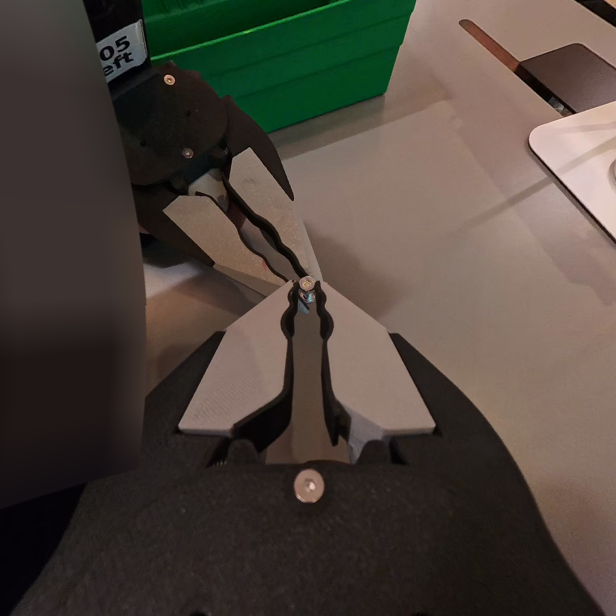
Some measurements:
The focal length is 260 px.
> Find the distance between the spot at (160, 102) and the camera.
144 mm
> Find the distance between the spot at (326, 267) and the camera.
259 mm
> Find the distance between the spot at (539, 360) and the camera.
219 mm
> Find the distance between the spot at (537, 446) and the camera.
198 mm
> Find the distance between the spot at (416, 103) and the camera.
331 mm
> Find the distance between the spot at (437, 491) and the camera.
49 mm
